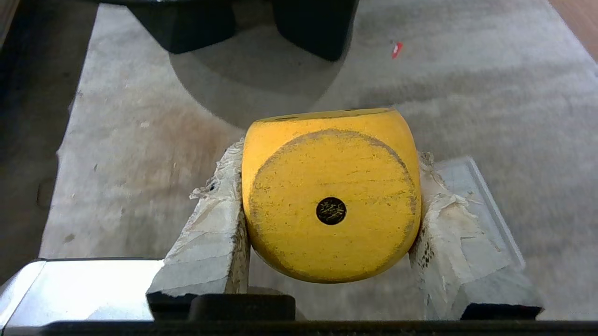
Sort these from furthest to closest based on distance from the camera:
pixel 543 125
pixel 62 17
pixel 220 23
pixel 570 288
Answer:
pixel 62 17
pixel 220 23
pixel 543 125
pixel 570 288

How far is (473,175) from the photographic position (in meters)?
0.699

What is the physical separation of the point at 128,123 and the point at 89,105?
0.159m

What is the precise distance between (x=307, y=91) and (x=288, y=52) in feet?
0.562

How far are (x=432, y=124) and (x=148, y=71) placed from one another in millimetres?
837

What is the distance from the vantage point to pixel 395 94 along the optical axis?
80.5 cm

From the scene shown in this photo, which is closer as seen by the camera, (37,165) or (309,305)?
(309,305)

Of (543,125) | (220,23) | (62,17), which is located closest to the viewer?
(543,125)

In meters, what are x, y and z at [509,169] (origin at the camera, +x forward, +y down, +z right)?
(0.700, -0.003, 0.493)

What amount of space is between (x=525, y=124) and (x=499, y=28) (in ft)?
1.087

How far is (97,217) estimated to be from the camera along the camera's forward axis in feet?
2.412

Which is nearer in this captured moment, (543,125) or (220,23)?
(543,125)

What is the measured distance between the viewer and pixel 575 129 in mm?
727

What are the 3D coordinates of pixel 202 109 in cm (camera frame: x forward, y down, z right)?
(84.2, -17.1, -27.3)

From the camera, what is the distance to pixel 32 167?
2.661 feet

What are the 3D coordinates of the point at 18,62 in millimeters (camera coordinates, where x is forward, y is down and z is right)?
(987, -358, -928)

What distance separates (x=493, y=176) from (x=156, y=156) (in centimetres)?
83.6

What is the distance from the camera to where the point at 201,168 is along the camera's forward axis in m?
0.763

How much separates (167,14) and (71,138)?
438 millimetres

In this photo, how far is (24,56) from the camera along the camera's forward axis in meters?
0.998

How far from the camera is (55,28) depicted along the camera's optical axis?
3.467 feet

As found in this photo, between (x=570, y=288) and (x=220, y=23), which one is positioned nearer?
(x=570, y=288)

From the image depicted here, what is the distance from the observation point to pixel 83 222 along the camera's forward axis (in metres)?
0.733
